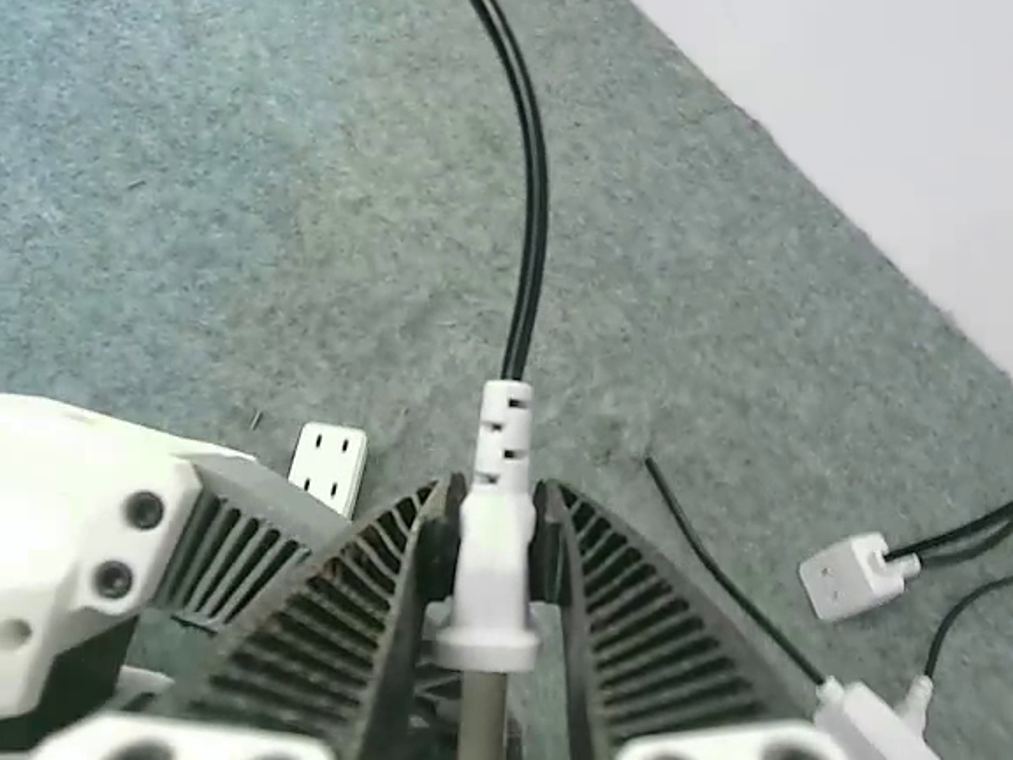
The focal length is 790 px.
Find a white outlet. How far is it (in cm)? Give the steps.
Position in the image: (329, 458)
Endpoints: (291, 460), (360, 475)
Span in the image = √((360 − 291)² + (475 − 460)²) = 71 px
Actual span ≈ 3.1 cm
Distance from the camera = focal length × actual span / span in the image = 790 × 3.1 / 71 = 34.5 cm
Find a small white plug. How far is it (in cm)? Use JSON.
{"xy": [848, 579], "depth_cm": 36.6}
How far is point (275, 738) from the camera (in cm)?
7.1
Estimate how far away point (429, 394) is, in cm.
40.6
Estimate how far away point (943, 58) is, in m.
0.46
